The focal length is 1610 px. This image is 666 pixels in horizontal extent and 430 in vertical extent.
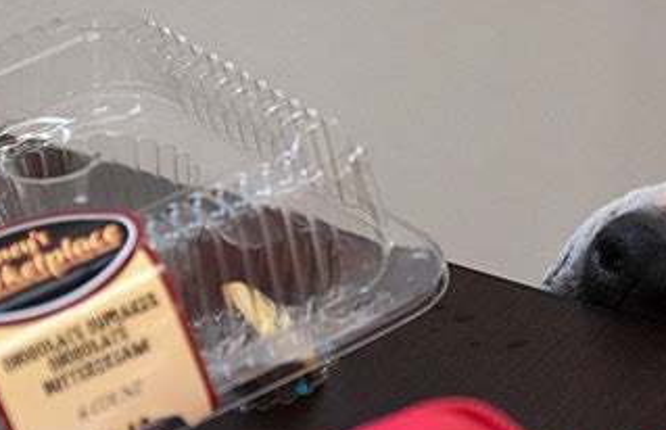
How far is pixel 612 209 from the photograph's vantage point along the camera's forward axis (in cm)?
95

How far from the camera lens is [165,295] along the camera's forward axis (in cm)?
63

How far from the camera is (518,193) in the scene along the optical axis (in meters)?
1.87

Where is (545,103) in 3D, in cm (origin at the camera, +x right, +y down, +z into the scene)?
(24, -13, 185)

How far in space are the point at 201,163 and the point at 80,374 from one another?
0.78ft

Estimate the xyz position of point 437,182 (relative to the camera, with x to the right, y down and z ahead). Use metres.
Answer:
(0.11, -0.03, 1.74)

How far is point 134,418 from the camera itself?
0.62m

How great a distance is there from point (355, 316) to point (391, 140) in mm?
933

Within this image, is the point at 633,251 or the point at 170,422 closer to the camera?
the point at 170,422

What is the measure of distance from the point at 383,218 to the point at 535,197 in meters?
1.14

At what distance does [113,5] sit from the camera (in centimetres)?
125

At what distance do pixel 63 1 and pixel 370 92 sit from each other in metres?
0.47

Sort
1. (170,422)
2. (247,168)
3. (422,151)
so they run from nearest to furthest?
(170,422) < (247,168) < (422,151)

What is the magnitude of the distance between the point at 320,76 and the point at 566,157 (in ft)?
1.67

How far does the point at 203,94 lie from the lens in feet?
2.92

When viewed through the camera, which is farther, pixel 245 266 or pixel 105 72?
pixel 105 72

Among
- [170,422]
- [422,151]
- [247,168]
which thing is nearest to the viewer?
[170,422]

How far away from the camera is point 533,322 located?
2.59 feet

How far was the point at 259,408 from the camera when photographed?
0.73 meters

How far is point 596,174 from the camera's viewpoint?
200 cm

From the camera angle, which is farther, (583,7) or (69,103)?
(583,7)

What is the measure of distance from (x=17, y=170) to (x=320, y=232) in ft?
0.58

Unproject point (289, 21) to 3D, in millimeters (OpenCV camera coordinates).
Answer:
(-39, -173, 1456)
